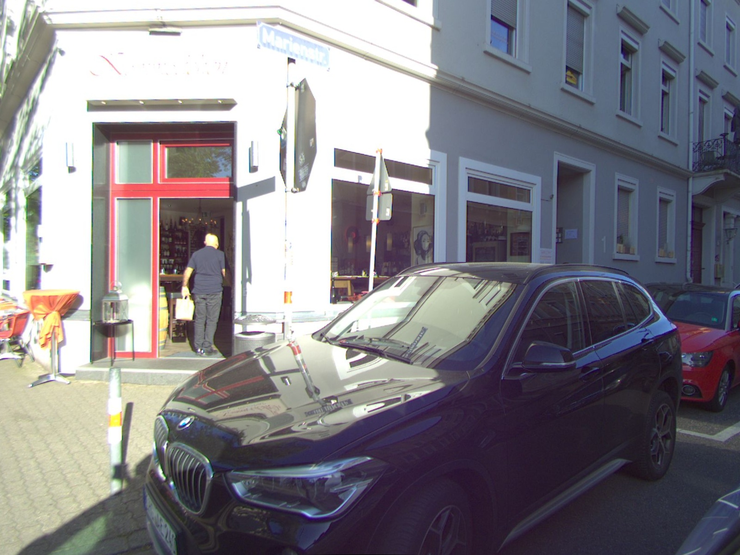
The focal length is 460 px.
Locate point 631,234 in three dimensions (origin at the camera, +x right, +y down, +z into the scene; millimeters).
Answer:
(7047, -1106, 12445)

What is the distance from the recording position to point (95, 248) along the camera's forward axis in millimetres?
6093

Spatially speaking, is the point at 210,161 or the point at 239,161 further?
the point at 210,161

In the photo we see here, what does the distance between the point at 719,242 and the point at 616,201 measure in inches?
306

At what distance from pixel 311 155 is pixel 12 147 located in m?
9.18

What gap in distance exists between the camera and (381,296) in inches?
144

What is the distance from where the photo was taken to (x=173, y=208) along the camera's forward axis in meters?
14.3

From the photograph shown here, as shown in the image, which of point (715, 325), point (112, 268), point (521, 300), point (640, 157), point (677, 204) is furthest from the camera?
point (677, 204)

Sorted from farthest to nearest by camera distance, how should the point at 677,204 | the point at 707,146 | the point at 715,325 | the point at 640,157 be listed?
the point at 707,146
the point at 677,204
the point at 640,157
the point at 715,325

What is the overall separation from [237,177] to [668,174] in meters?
13.1

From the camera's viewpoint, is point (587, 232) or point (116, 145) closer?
point (116, 145)

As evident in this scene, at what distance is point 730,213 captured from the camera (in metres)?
17.5

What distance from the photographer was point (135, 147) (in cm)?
636

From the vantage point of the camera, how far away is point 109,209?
245 inches

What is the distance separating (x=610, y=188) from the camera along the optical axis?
449 inches

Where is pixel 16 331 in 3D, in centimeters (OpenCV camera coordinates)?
(-505, 74, 651)

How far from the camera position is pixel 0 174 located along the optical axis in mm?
10639

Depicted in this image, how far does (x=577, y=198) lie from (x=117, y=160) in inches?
390

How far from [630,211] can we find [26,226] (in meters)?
14.0

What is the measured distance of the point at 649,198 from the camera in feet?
42.0

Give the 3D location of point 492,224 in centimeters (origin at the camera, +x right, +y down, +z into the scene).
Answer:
(283, -119, 1063)

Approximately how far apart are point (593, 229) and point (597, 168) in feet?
4.64
